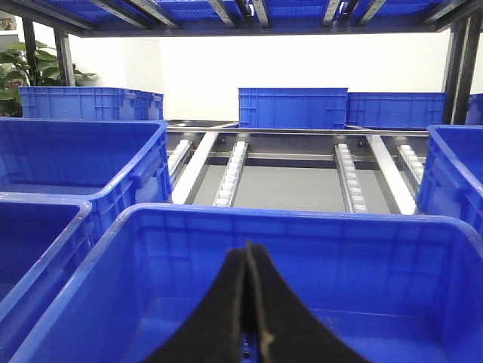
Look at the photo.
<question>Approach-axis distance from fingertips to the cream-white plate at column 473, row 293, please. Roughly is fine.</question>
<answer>cream-white plate not visible</answer>
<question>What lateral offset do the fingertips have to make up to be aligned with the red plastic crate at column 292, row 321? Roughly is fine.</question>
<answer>no red plastic crate in this image</answer>
